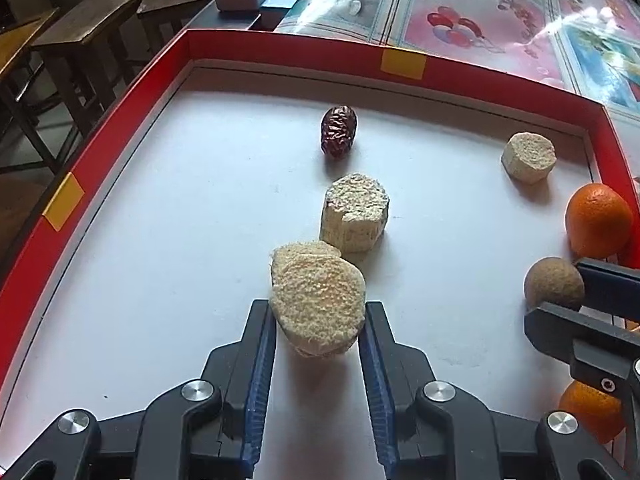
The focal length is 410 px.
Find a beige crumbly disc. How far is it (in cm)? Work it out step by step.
Position in the image: (355, 201)
Edge pixels: (323, 208), (387, 220)
Size in pixels = √((387 − 323)² + (220 − 208)²) = 65 px
True size ≈ 2.5 cm
Distance from the camera = focal length × true size ÷ size in pixels = 410 × 2.5 ÷ 65 = 15.8 cm
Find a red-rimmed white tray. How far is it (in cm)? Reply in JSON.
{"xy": [143, 265], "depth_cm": 16.7}
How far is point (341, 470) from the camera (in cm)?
12.1
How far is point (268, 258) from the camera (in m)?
0.168
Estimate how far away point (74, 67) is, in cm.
112.0
